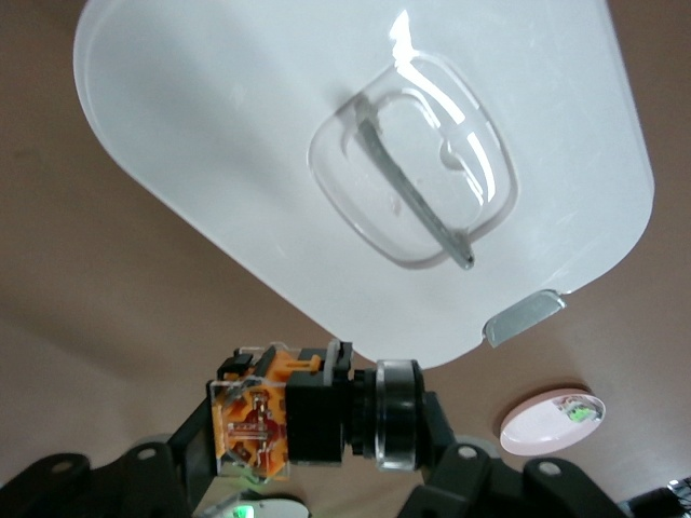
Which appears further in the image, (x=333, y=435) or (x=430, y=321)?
(x=430, y=321)

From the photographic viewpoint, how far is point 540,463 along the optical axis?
4.16 inches

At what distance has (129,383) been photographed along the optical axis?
530 mm

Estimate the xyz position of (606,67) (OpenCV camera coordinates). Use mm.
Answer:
(131, -100, 211)

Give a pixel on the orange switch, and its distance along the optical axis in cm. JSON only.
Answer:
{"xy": [313, 406], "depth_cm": 12.2}

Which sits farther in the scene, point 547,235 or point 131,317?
point 131,317

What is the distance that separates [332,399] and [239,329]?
1.301 ft

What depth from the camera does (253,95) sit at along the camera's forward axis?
0.671ft

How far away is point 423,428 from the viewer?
0.129 meters

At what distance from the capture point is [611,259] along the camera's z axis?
0.288 m

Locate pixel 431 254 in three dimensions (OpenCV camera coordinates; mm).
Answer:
(54, -6, 277)

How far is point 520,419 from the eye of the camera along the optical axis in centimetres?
67.2

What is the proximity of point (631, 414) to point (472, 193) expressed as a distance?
2.330 feet

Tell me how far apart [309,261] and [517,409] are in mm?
548

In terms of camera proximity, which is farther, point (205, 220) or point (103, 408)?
point (103, 408)

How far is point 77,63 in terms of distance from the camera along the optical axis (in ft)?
0.617

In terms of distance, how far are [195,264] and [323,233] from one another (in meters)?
0.229

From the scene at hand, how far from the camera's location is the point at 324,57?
198mm
